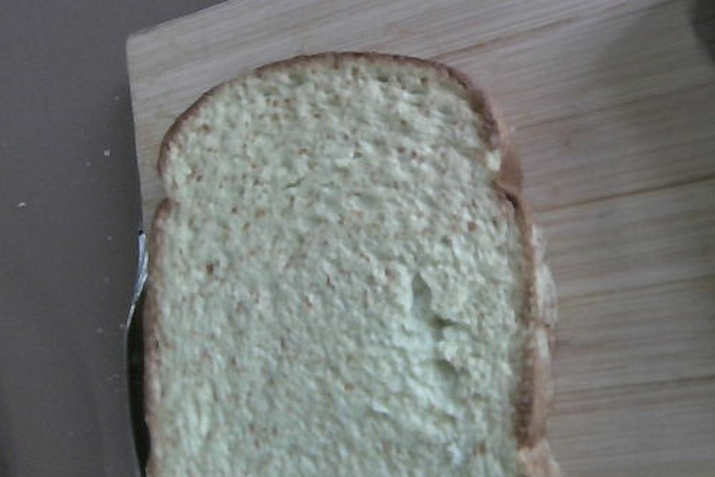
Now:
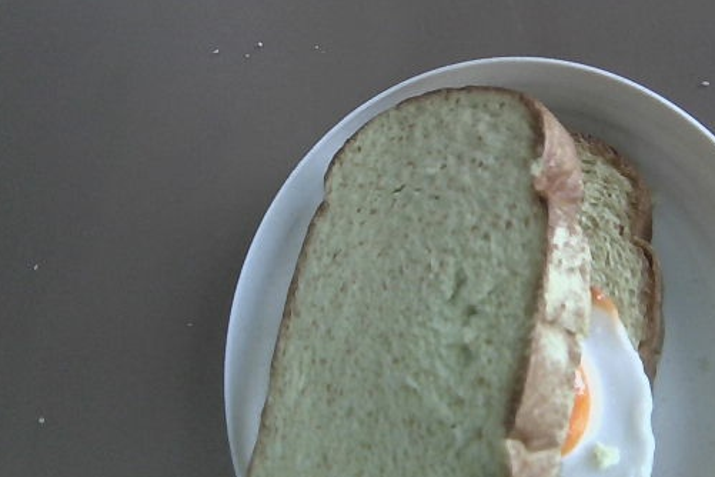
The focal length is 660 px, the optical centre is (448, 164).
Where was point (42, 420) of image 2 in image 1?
out of view
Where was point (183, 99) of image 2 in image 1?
out of view
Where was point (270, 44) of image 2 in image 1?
out of view
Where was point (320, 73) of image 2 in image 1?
out of view
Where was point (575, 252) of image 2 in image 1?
moved
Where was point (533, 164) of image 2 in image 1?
moved
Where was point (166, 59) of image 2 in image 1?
out of view
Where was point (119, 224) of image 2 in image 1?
out of view
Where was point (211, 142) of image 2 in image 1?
out of view
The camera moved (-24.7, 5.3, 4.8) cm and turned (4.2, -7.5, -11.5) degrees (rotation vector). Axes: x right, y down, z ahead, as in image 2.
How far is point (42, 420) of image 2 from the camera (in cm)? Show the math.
In image 1: out of view, so can't triangulate
Estimated depth ≈ 32.4 cm
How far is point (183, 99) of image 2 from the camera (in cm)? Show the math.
In image 1: out of view, so can't triangulate
Estimated depth ≈ 34.0 cm
